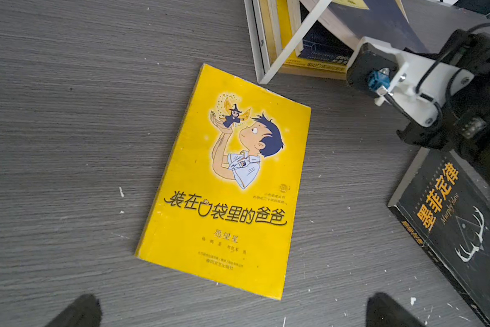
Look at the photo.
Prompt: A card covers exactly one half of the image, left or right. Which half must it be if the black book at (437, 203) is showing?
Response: Left.

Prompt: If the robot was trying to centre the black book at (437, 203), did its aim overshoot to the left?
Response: Yes.

